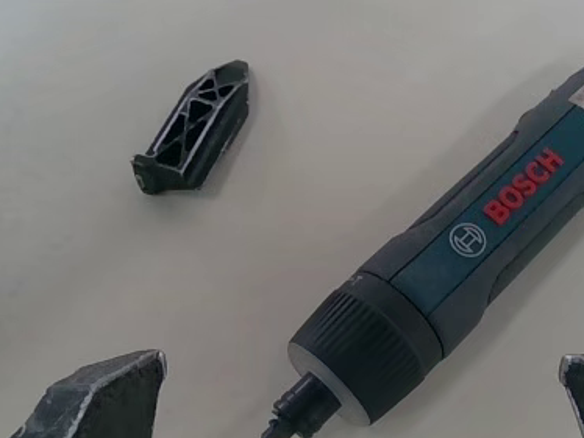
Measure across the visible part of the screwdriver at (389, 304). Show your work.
True span ≈ 3.6 cm
Edge pixels: (356, 271), (442, 357)
Span in the image = sqrt((442 - 356)^2 + (357 - 271)^2) = 122 px
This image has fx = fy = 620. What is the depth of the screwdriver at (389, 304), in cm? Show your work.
Distance = focal length * true span / span in the image = 620 * 3.6 / 122 = 18.3 cm
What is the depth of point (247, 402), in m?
0.198
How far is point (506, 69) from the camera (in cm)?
25.2
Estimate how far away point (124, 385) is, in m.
0.084
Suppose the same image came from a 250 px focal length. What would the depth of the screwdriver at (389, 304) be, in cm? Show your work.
Distance = focal length * true span / span in the image = 250 * 3.6 / 122 = 7.4 cm
